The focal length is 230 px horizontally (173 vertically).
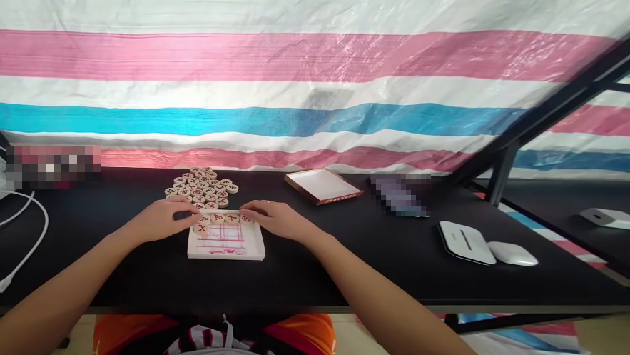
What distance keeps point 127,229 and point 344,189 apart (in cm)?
46.2

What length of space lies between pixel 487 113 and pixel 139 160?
715 millimetres

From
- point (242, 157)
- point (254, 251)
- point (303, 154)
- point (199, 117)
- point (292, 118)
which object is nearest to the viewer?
point (254, 251)

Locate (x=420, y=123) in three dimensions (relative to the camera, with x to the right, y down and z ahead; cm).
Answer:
(18.5, -13.7, 59.6)

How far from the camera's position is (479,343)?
3.683ft

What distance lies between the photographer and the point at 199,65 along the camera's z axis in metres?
0.322

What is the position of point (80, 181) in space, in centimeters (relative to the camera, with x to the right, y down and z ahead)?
(-51.8, 0.1, 36.8)

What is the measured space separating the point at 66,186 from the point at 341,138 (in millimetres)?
640

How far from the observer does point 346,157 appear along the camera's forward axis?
65.9 centimetres

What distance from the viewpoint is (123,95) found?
29.9 centimetres

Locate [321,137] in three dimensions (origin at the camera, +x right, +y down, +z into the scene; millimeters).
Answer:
(7, -110, 544)

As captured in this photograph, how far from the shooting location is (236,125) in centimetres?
44.6

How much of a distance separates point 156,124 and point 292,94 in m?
0.252

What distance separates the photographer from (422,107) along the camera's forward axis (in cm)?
56.4

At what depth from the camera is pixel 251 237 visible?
1.227 ft

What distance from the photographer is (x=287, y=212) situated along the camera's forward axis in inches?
14.83

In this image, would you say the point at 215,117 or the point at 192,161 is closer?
the point at 215,117

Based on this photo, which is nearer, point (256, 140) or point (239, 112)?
point (239, 112)

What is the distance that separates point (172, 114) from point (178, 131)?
0.051 m

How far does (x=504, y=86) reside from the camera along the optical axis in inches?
22.44

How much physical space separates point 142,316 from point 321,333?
325 millimetres

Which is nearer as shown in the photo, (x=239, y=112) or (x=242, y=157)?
(x=239, y=112)

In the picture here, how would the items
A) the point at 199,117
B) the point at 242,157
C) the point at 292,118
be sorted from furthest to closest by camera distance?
the point at 242,157
the point at 292,118
the point at 199,117
